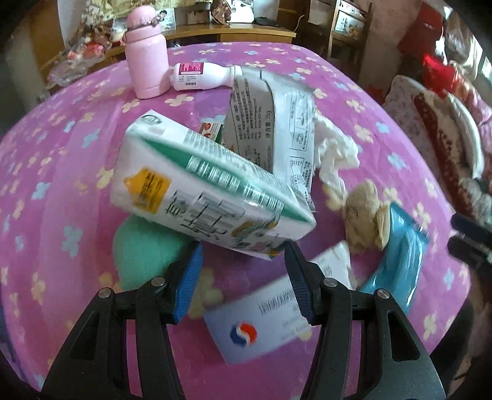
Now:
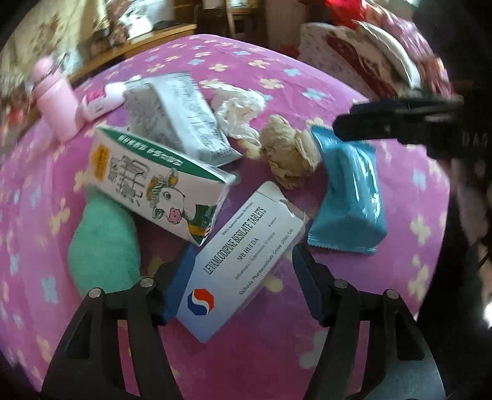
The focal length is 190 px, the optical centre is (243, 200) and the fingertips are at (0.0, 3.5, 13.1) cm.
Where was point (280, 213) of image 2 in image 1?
[341, 278]
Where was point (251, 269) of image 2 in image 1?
[299, 321]
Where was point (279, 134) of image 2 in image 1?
[367, 201]
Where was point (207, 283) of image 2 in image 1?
[257, 320]
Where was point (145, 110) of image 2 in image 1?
[250, 113]
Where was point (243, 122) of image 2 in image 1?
[335, 169]
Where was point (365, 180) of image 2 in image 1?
[412, 268]
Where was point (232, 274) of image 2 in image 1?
[282, 320]
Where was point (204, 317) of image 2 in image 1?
[241, 349]
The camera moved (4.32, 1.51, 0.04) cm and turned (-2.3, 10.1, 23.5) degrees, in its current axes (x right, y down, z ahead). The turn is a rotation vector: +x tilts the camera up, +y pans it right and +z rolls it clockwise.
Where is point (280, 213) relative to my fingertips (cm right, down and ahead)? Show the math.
Match in image 1: (341, 278)
Lens distortion: too large to triangulate
Depth ≈ 13.8 cm
Right of the camera = (x - centre x) × depth / focal length = (280 - 243) × 13.8 / 190 = 2.7 cm
Down from the camera = (y - centre y) × depth / focal length = (213 - 200) × 13.8 / 190 = 0.9 cm
Offset = (right, down, depth) - fingertips = (2.7, 0.9, 13.8) - (0.0, 3.5, 13.1) = (2.7, -2.6, 0.7) cm
Is that point where the fingertips would close? no
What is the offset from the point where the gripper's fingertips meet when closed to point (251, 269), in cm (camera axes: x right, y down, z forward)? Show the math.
Match in image 1: (299, 321)
Lens distortion: too large to triangulate
Depth ≈ 11.9 cm
Right of the camera ≈ 0.5 cm
Down from the camera ≈ 4.5 cm
Offset = (right, down, depth) - fingertips = (0.5, 4.5, 11.9) - (0.0, 3.5, 13.1) = (0.5, 1.0, -1.2) cm
Is that point where the fingertips would close? yes
